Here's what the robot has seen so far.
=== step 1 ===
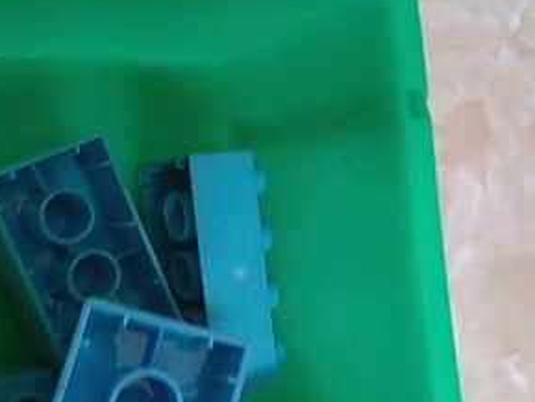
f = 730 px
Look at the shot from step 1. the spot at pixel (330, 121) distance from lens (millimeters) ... 191
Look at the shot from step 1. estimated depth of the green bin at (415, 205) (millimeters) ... 168
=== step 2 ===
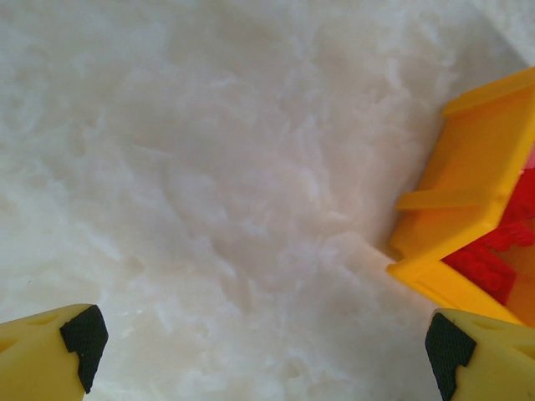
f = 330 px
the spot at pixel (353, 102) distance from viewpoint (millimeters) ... 241
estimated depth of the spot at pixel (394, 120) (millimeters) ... 253
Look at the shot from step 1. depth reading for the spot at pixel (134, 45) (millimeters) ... 194
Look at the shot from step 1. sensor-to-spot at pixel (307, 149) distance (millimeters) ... 199
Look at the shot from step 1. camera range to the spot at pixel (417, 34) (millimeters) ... 171
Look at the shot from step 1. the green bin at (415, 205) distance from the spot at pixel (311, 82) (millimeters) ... 47
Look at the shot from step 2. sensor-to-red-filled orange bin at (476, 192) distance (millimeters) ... 187
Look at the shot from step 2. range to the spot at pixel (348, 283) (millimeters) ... 232
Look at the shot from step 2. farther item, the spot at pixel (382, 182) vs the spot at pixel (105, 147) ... spot at pixel (382, 182)
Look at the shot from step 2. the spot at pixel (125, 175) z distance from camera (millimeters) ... 187
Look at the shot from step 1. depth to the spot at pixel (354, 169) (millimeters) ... 184
